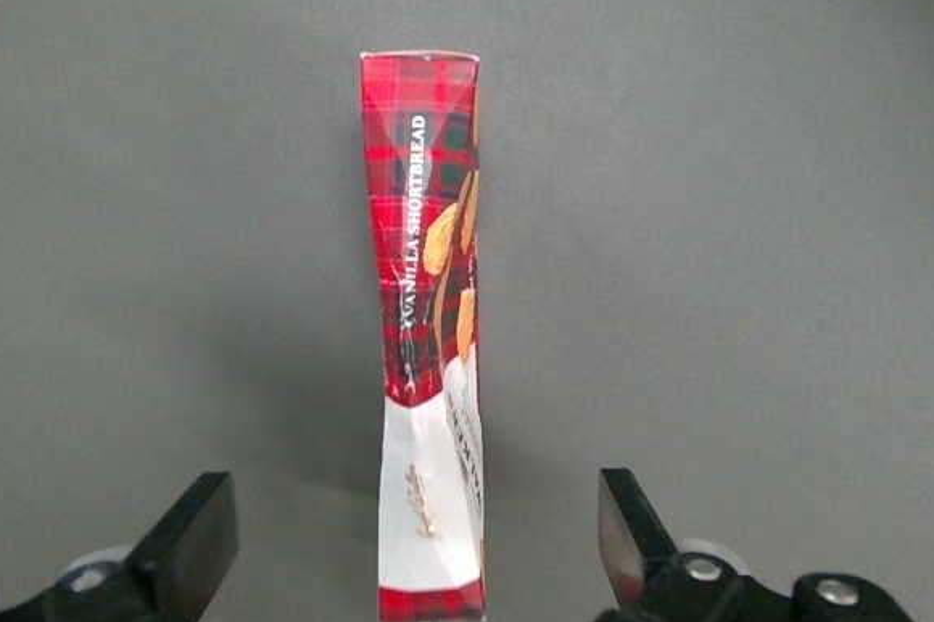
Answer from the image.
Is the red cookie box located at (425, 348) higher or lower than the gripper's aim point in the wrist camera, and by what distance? up by 16 mm
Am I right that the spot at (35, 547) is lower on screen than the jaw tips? yes
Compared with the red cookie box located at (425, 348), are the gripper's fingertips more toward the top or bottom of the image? bottom
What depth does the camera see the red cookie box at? 223 mm
